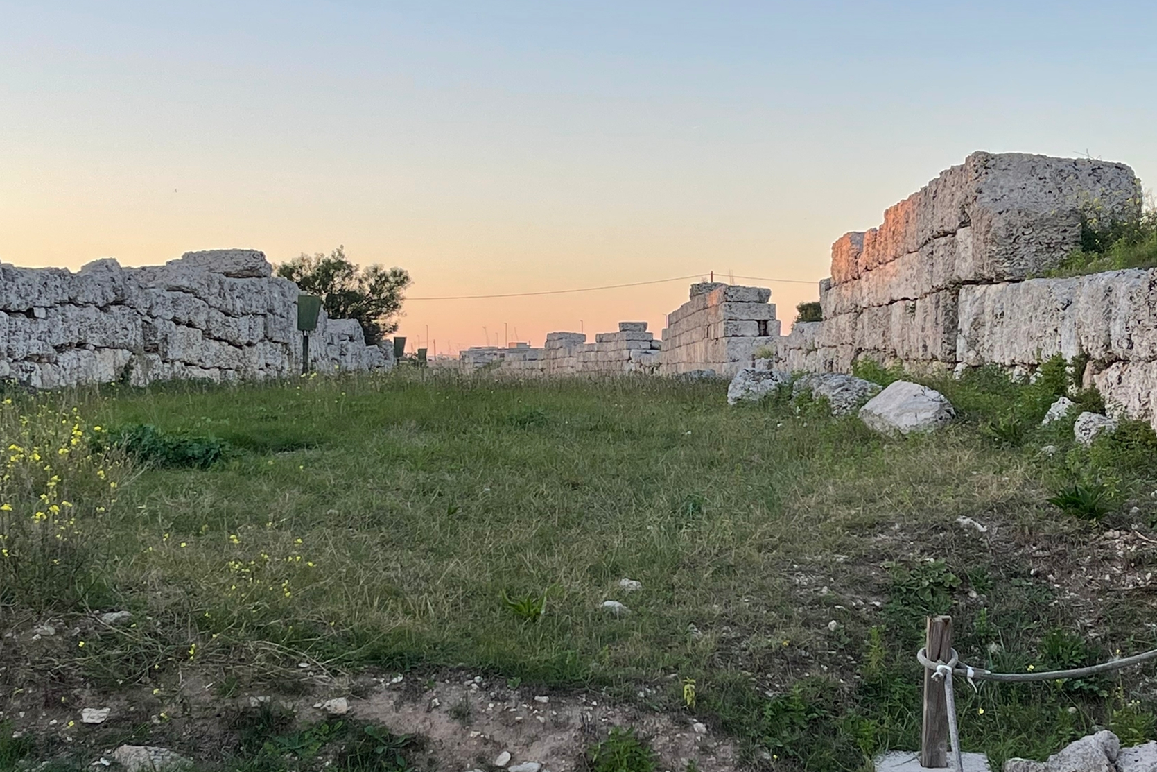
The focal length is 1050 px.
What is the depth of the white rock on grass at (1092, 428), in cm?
758.2
